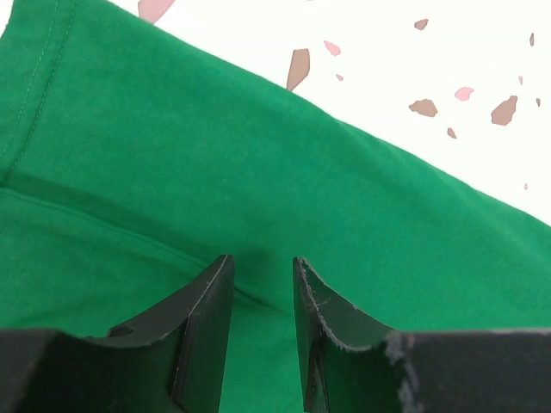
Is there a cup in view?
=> No, there isn't.
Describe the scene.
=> A piece of green fabric with stitched seams lies across a white surface speckled with pink and brown chips. Two black gripper fingers reach in from the bottom edge, over the fabric.
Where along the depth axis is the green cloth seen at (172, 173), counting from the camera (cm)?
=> 15.9 cm
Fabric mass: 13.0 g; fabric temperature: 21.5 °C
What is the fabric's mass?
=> 13.0 g
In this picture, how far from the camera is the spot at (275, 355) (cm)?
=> 17.8 cm
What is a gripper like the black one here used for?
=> It is used to grasp and pick up objects.
